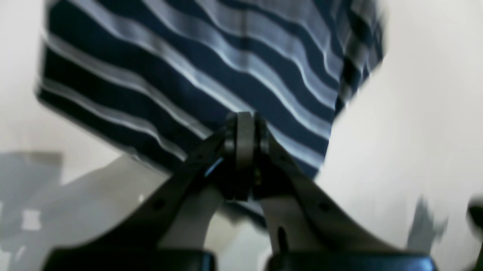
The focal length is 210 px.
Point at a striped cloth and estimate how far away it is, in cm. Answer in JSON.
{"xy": [160, 64], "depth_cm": 18.3}
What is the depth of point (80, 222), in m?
0.20
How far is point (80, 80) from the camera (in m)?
0.17
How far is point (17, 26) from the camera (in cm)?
16.2
